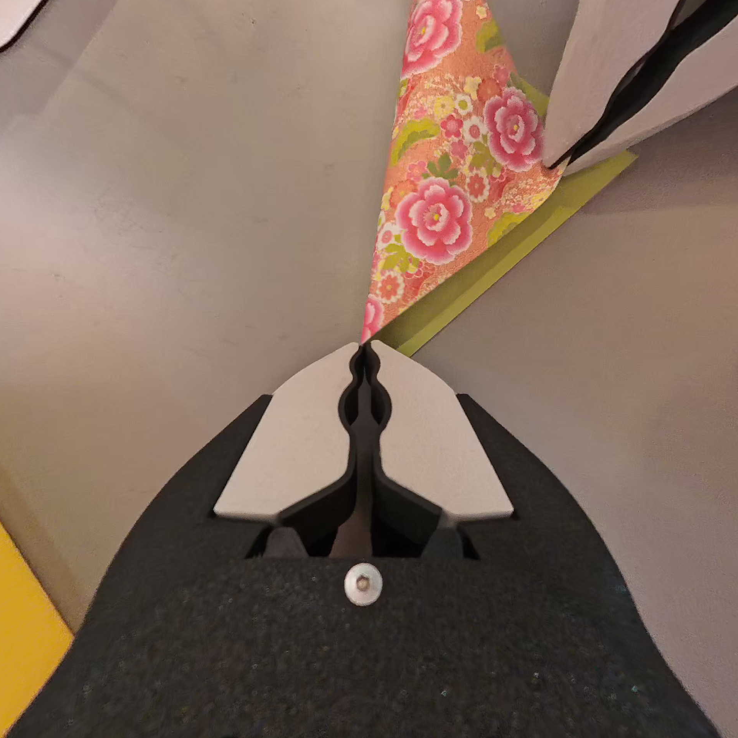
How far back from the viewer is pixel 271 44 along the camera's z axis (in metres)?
0.186

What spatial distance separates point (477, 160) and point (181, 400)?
0.594ft

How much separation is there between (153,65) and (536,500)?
1.039ft

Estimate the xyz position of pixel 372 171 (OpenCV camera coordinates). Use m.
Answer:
(0.002, -0.103, 0.162)

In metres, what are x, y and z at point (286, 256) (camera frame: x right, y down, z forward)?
(-0.043, -0.059, 0.163)

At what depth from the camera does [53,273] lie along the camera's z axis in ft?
0.627

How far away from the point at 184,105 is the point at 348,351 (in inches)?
8.00

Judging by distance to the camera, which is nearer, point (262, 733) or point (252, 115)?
point (262, 733)

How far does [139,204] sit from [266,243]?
0.091m

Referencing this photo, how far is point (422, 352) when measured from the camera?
0.143 meters

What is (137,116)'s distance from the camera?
0.198 metres

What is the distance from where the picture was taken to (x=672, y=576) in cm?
11.3

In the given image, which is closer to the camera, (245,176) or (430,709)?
(430,709)

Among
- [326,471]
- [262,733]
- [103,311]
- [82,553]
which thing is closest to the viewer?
[262,733]

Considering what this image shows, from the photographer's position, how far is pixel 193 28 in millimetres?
200

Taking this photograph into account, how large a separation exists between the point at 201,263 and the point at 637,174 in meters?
0.216

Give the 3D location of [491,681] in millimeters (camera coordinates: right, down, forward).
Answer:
(16, 40, 40)

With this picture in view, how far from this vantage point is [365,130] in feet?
0.545

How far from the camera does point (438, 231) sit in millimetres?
131

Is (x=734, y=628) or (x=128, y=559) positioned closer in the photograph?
(x=128, y=559)

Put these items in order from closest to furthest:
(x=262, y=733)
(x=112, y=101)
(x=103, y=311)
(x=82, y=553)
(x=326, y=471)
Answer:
1. (x=262, y=733)
2. (x=326, y=471)
3. (x=82, y=553)
4. (x=103, y=311)
5. (x=112, y=101)

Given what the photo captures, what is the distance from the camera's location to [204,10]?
201 mm

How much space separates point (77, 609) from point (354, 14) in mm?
352
